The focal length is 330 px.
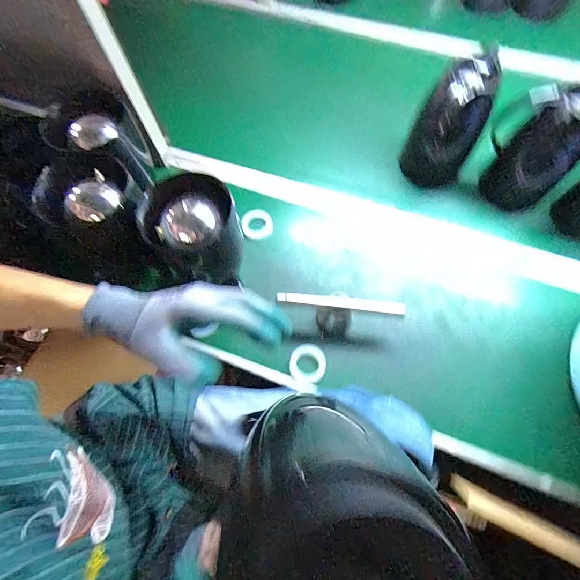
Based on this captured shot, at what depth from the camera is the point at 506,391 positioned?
0.53 meters

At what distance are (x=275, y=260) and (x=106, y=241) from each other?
28.3 cm

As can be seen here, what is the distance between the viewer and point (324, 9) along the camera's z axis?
1009 millimetres

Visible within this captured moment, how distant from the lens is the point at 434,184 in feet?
2.32

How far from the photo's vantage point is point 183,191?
0.46m

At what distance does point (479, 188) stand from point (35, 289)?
0.76 meters

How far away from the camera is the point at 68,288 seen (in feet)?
1.13

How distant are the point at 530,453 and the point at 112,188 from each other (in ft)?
2.38

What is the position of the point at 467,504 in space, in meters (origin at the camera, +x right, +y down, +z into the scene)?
(0.241, 0.292, 0.452)

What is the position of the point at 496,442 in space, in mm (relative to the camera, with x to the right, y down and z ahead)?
(315, 232, 506)

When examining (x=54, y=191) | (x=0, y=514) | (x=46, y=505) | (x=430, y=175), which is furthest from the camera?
(x=430, y=175)

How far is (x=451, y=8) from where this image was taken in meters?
1.00

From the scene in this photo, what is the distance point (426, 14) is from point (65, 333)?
4.602 feet

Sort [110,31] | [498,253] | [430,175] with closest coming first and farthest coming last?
[110,31] < [498,253] < [430,175]

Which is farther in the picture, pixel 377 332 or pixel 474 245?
pixel 474 245

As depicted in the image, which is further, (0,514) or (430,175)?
(430,175)

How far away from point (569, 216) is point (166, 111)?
853mm

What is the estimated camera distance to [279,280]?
25.07 inches

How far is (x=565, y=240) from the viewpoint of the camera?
630 millimetres

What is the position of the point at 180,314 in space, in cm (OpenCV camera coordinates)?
(-10.3, 2.3, 31.3)

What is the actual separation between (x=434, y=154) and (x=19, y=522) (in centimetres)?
76.6

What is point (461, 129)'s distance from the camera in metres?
0.60

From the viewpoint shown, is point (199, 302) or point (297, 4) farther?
point (297, 4)
